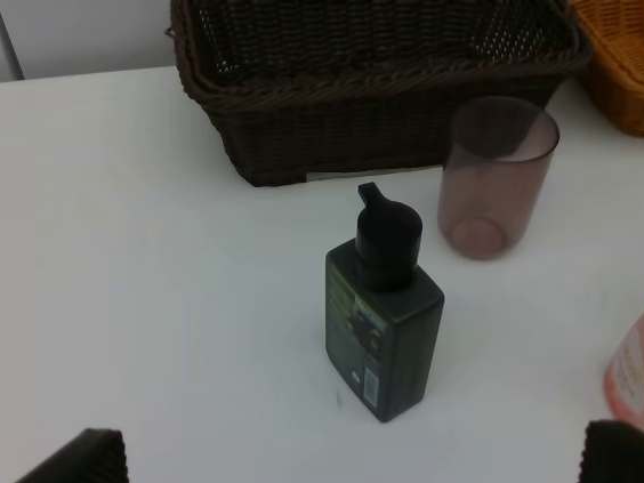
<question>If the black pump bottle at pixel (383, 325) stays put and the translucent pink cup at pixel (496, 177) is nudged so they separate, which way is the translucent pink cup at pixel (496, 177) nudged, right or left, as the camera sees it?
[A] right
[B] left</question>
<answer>A</answer>
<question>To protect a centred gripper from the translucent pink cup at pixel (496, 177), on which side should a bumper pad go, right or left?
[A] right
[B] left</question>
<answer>A</answer>
